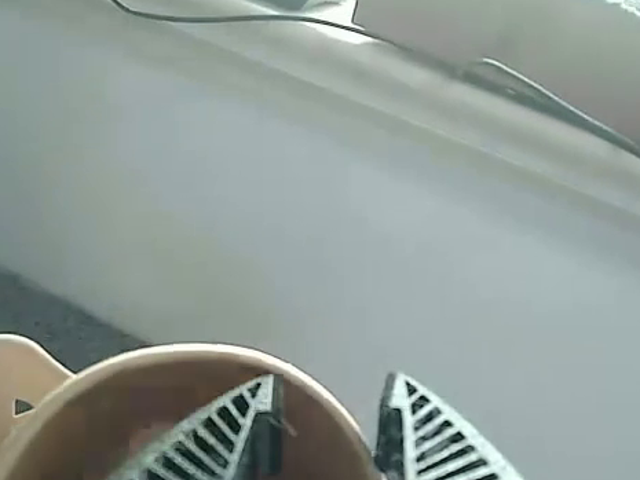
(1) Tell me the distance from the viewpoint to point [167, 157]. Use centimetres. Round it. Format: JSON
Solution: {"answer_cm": 44}
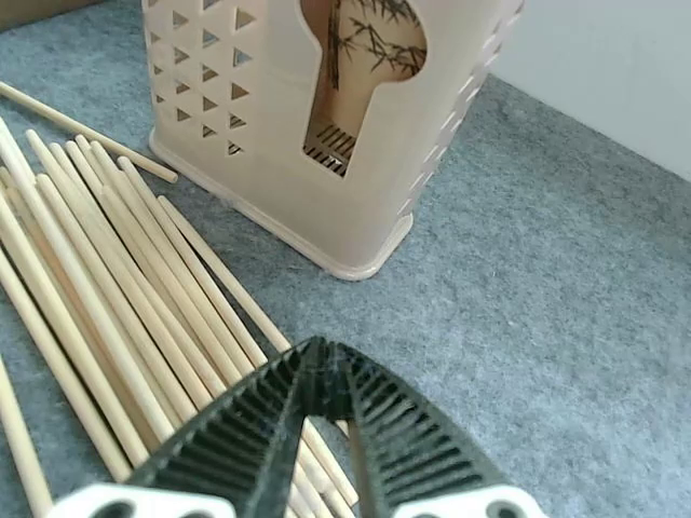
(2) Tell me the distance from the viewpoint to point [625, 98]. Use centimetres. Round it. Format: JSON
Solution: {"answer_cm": 39}
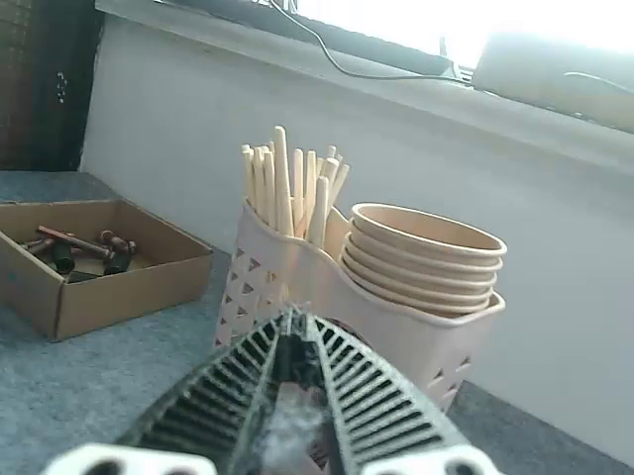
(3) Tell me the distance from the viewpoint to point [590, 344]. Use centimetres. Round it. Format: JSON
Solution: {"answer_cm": 41}
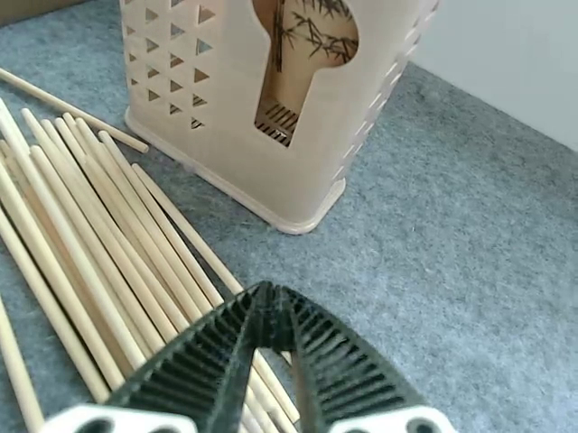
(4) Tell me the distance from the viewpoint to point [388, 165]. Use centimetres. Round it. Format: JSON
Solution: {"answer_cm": 31}
